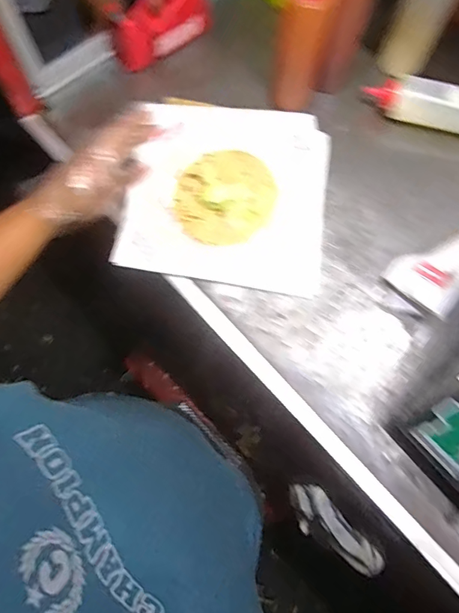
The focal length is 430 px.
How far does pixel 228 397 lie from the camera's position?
99.2 cm

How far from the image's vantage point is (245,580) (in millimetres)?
403

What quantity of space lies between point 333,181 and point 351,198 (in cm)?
3.5

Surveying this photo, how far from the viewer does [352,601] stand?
139.2 centimetres

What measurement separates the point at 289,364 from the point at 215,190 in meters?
0.250

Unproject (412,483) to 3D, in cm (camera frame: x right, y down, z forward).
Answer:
(20.4, 19.5, 50.2)

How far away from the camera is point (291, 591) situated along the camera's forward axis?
4.895 feet

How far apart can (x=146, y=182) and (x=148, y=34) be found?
9.08 inches

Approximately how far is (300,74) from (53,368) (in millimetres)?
952

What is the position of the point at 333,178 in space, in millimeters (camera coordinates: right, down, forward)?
(146, -181, 599)

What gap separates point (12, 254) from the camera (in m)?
0.458

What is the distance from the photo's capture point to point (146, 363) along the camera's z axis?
1.050 metres

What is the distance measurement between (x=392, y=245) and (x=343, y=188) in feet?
0.342

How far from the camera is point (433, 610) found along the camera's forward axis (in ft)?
4.115

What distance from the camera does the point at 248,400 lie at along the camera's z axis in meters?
0.978

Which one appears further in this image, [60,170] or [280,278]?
[280,278]

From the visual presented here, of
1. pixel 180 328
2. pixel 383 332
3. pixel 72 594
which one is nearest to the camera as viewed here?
pixel 72 594

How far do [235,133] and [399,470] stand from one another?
0.486 metres

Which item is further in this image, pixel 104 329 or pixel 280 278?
pixel 104 329

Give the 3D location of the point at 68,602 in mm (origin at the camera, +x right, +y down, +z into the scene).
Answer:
(-79, 144, 227)

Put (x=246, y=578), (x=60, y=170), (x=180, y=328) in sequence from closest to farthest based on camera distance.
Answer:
(x=246, y=578) < (x=60, y=170) < (x=180, y=328)

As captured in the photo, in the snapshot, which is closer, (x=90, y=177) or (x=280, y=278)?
(x=90, y=177)

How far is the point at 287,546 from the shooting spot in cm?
154.1
